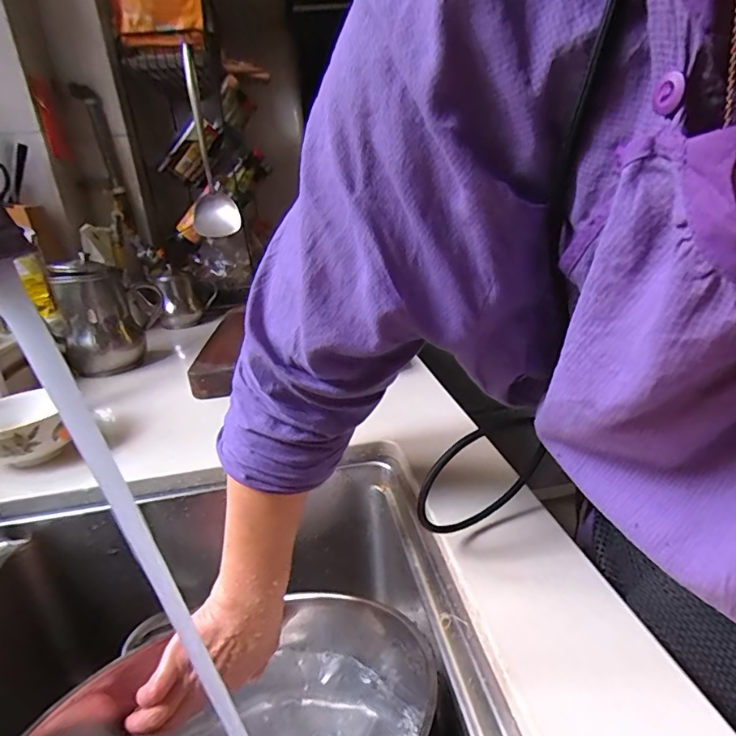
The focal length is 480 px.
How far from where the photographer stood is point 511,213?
0.20m

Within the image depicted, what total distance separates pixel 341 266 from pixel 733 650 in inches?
10.95

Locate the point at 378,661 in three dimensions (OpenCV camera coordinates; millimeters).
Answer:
(10, 264, 430)

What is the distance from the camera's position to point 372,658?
43.4 centimetres

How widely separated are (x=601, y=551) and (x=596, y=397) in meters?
0.19

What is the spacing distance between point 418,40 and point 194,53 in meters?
0.97

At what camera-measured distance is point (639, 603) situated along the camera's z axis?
0.928 ft

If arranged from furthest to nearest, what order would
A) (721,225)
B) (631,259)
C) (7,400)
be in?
(7,400) > (631,259) > (721,225)

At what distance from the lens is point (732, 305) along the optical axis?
5.19 inches

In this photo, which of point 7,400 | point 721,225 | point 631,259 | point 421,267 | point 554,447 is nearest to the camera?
point 721,225

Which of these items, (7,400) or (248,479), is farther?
(7,400)

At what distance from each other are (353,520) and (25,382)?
0.54 meters

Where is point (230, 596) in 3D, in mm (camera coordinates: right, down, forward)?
(-110, 182, 382)

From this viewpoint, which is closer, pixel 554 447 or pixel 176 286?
pixel 554 447

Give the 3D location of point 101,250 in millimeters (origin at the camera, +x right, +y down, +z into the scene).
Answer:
(-528, -232, 949)

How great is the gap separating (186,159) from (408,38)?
96.4 centimetres

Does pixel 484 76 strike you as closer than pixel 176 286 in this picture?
Yes

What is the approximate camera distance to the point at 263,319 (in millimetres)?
320

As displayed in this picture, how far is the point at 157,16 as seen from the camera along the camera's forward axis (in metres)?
0.93

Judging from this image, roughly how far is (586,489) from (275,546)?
0.794ft

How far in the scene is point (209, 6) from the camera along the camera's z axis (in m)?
1.14

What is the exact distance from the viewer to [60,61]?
96.1 cm

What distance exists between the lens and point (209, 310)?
1.05 metres
